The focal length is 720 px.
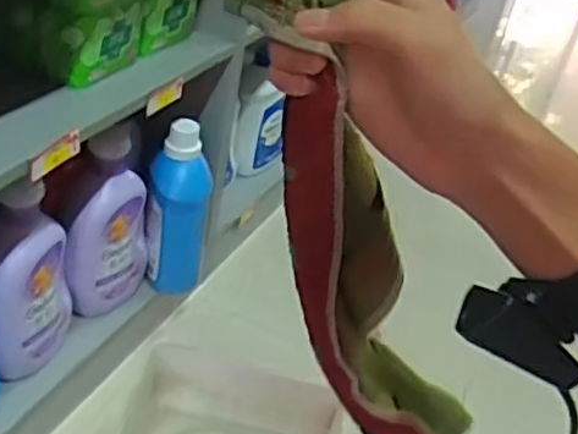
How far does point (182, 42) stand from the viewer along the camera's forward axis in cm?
114.5

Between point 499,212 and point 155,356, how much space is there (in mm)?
823

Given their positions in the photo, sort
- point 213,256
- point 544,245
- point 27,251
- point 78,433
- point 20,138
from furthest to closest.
point 213,256
point 78,433
point 27,251
point 20,138
point 544,245

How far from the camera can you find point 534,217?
37.0 cm

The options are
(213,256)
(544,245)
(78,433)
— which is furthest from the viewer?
(213,256)

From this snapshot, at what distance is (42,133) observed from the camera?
88.6 cm

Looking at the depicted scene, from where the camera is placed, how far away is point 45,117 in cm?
90.2

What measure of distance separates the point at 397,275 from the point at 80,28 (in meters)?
0.620

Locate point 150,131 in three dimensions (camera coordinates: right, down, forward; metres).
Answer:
(-0.221, -0.137, 1.138)

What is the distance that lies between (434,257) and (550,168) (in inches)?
27.78

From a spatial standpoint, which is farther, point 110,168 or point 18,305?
point 110,168

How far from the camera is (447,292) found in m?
1.102

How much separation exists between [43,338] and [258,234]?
49.0cm

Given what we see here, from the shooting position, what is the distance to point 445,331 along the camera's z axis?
3.779 feet

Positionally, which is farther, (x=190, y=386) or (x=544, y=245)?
(x=190, y=386)

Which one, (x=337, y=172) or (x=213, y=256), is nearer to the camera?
(x=337, y=172)

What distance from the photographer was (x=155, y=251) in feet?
3.985

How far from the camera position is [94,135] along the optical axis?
980mm

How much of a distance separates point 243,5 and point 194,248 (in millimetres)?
872

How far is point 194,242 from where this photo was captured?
1.207 m

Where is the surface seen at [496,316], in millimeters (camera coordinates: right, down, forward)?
(108, 52, 399)

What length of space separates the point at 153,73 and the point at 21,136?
306 millimetres

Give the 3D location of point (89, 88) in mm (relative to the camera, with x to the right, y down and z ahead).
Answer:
(-272, -175, 959)
